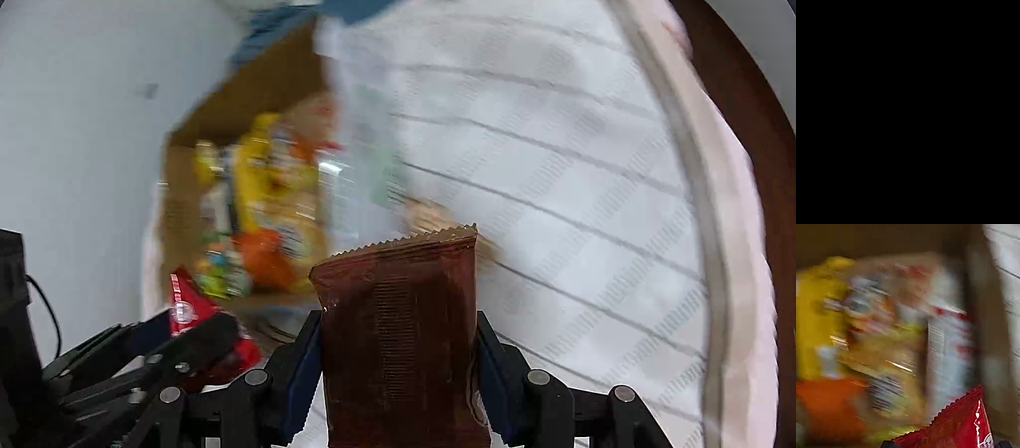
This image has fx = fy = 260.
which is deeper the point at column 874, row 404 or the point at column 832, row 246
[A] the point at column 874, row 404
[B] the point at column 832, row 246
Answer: B
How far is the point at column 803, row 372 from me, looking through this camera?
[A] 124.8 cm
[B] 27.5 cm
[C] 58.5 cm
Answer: B
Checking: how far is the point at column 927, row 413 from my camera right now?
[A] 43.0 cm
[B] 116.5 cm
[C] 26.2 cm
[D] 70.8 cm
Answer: C
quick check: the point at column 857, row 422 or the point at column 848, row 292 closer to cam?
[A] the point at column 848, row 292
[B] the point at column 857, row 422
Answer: B
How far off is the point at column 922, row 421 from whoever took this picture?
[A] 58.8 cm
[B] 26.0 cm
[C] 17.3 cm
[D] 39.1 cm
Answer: B
